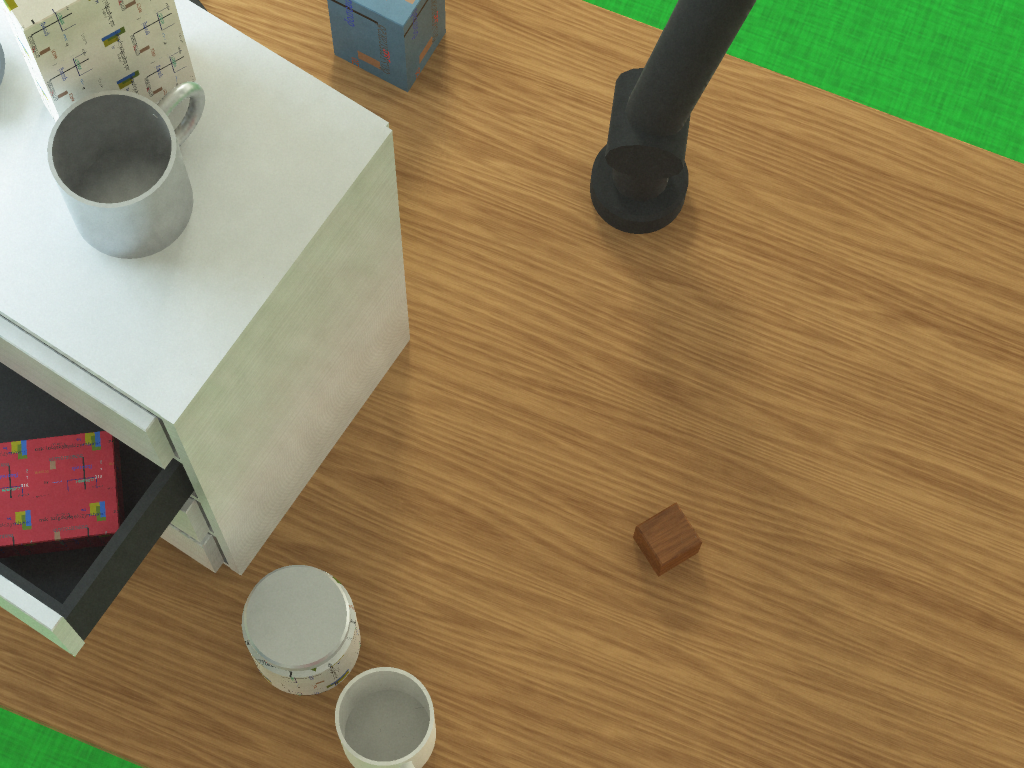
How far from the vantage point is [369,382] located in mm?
1785

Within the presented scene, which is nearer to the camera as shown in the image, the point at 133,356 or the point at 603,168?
the point at 133,356

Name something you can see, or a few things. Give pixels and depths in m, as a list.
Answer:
- cube [667,539]: 1.738 m
- mug [123,166]: 1.420 m

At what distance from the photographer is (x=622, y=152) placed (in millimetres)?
1724

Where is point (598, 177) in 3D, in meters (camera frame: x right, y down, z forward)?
(0.074, -0.176, 1.841)

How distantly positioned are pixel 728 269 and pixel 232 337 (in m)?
0.597

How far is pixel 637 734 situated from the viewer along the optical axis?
5.665ft

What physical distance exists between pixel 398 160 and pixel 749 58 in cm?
116.2

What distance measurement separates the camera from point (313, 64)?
6.264ft

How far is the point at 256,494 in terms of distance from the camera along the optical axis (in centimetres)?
165.8

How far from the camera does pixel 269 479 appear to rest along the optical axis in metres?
1.668

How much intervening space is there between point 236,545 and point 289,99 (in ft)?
1.341

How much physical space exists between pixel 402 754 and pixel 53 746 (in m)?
1.037

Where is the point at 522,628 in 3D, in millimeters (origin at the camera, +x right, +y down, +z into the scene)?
(9, 198, 1752)

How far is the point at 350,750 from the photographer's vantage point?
163.5 centimetres

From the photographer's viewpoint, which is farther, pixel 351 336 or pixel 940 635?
pixel 940 635

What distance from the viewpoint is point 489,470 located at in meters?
1.794

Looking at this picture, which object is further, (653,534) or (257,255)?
(653,534)
